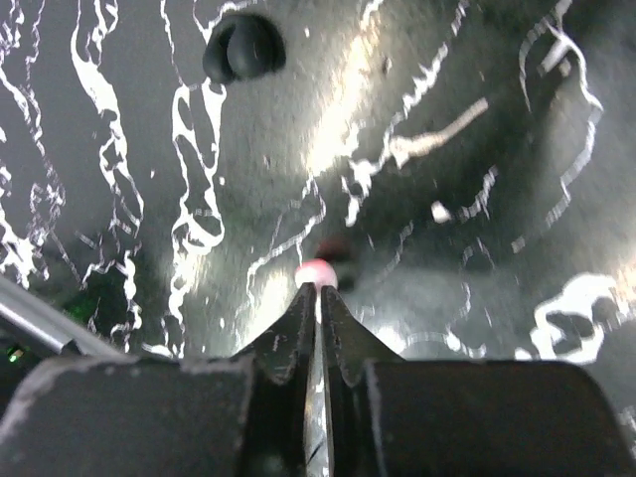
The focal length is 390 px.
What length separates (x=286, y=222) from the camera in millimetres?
167

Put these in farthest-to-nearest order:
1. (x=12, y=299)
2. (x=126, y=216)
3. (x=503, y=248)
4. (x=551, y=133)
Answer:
(x=12, y=299), (x=126, y=216), (x=503, y=248), (x=551, y=133)

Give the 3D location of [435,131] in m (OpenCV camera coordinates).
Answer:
(0.037, -0.037, 0.128)

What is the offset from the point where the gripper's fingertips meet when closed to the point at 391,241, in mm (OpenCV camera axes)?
(29, -20, 3)

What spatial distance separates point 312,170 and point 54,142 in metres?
0.146

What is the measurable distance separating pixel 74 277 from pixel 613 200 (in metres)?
0.285

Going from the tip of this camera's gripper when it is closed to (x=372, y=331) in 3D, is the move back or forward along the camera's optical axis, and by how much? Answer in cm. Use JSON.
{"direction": "back", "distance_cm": 5.3}

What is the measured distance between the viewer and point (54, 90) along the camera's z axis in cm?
18.4

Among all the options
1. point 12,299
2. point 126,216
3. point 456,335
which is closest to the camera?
point 456,335

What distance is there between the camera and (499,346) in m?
0.154

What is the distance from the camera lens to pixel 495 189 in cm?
12.9

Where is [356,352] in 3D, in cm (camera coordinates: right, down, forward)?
(0.7, 2.4, 8.4)

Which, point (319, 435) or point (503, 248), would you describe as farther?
point (319, 435)

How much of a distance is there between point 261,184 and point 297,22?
2.44 inches

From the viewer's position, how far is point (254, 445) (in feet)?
0.169

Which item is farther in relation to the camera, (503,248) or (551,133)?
(503,248)

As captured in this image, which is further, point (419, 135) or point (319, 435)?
point (319, 435)

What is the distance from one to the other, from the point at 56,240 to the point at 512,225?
25.4cm

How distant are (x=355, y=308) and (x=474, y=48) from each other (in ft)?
0.358

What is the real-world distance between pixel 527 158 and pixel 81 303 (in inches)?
10.79

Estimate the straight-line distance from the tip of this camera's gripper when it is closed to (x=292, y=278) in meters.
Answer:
0.033

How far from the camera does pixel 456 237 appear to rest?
0.141 meters

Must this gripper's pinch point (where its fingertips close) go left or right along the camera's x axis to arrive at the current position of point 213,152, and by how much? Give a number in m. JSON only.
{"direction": "left", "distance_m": 0.044}

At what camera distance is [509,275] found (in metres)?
0.140

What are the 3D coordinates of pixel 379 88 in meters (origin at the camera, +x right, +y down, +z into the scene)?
(0.019, -0.051, 0.128)

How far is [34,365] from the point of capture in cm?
29.8

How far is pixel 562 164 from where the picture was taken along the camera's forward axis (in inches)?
4.64
